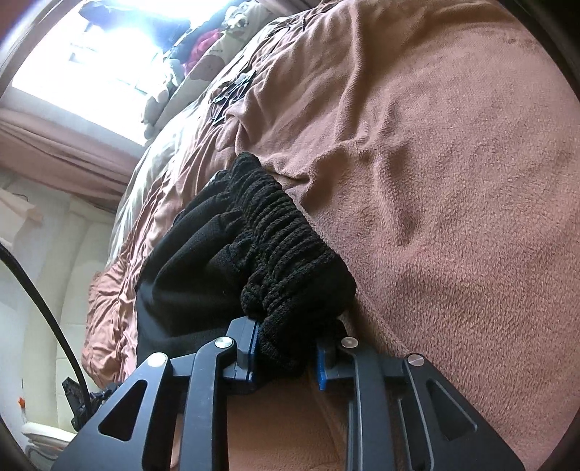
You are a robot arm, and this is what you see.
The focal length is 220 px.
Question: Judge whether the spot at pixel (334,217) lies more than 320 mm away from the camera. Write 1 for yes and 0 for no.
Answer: 0

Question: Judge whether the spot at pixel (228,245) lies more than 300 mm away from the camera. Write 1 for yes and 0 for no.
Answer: 0

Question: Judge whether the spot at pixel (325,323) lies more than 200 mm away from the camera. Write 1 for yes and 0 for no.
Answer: 0

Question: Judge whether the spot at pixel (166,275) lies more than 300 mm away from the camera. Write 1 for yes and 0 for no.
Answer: 0

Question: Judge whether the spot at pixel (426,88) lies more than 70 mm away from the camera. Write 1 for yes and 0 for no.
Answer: 1

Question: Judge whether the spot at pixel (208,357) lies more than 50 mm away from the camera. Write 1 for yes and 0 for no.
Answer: 1

